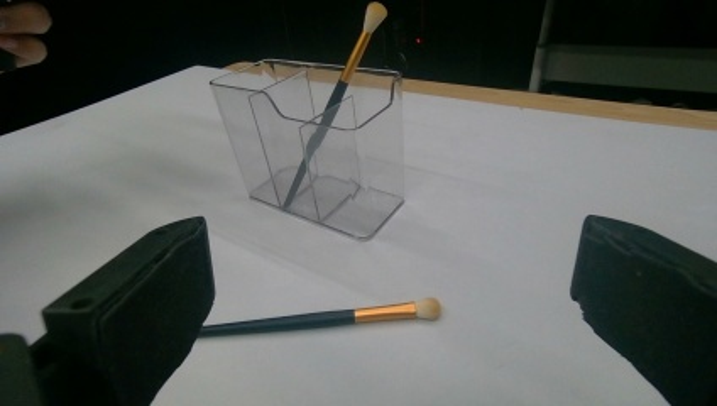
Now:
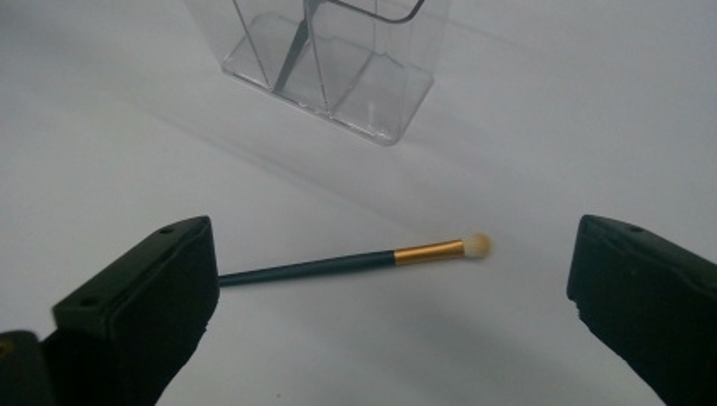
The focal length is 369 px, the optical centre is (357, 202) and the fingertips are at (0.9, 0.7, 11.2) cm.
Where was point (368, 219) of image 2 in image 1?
[339, 290]
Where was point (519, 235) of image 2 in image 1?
[469, 303]
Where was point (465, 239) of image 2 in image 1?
[417, 300]
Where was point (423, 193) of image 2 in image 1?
[388, 272]
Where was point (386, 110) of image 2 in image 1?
[364, 219]
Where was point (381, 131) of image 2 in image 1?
[359, 231]
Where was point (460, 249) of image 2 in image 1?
[413, 310]
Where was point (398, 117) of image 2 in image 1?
[372, 222]
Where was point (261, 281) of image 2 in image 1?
[239, 333]
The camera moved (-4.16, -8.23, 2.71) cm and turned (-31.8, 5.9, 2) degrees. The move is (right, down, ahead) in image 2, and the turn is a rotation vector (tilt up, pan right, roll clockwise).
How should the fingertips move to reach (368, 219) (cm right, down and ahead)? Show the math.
Match in image 1: (339, 290)
Lens distortion: small
Without the rotation = (339, 290) rotated by (31.8, -5.9, -2) degrees = (298, 80)
Shift in y = 80 - 219 = -139 px
Pixels from centre = 80 - 202 = -122 px
Depth = (focal length · move down - pixels from centre · move ahead) / shift = (369 · (-8.23) - (-122) · 2.71) / (-139) = (-3036.87 - (-330.62)) / (-139) = -2706.25 / (-139) = 19.5 cm
Right of the camera = (x - centre x) · depth / focal length = (368 - 357) · 19.5 / 369 = 0.6 cm
Down from the camera = (y - centre y) · depth / focal length = (219 - 202) · 19.5 / 369 = 0.9 cm
From the fingertips = (right, down, depth) - fingertips = (0.6, 0.9, 19.5) - (0.9, 0.7, 11.2) = (-0.3, 0.2, 8.3) cm
Between the fingers? no
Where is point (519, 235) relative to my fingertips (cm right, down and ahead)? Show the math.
Match in image 1: (469, 303)
Lens distortion: small
Without the rotation = (469, 303) rotated by (31.8, -5.9, -2) degrees = (428, 89)
Shift in y = 89 - 235 = -146 px
Pixels from centre = 89 - 202 = -113 px
Depth = (focal length · move down - pixels from centre · move ahead) / shift = (369 · (-8.23) - (-113) · 2.71) / (-146) = (-3036.87 - (-306.23)) / (-146) = -2730.64 / (-146) = 18.7 cm
Right of the camera = (x - centre x) · depth / focal length = (519 - 357) · 18.7 / 369 = 8.2 cm
Down from the camera = (y - centre y) · depth / focal length = (235 - 202) · 18.7 / 369 = 1.7 cm
From the fingertips = (right, down, depth) - fingertips = (8.2, 1.7, 18.7) - (0.9, 0.7, 11.2) = (7.3, 1.0, 7.5) cm
Between the fingers? no
